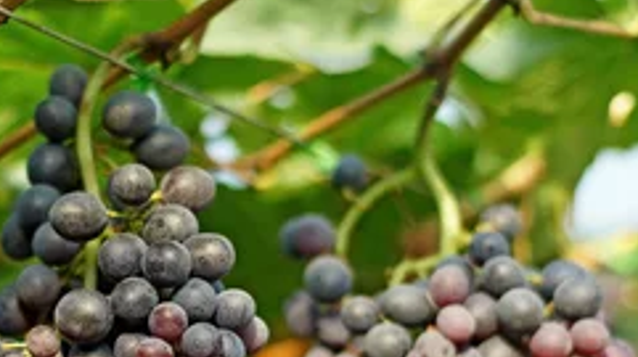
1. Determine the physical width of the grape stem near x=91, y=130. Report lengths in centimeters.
0.6 cm
